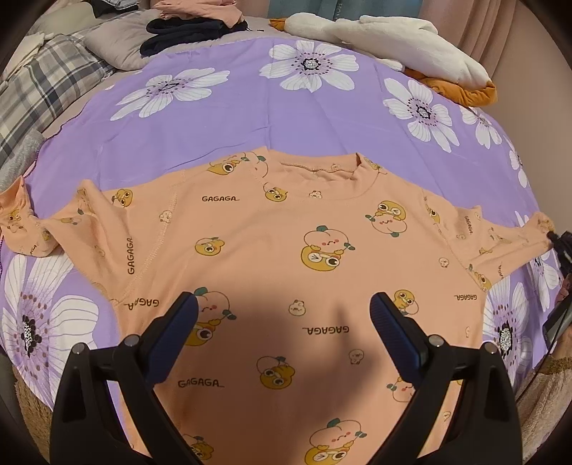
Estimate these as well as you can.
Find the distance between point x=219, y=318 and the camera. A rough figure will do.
about 5 in
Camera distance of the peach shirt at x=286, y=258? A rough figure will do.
about 7 in
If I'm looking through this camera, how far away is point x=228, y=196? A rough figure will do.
about 8 in
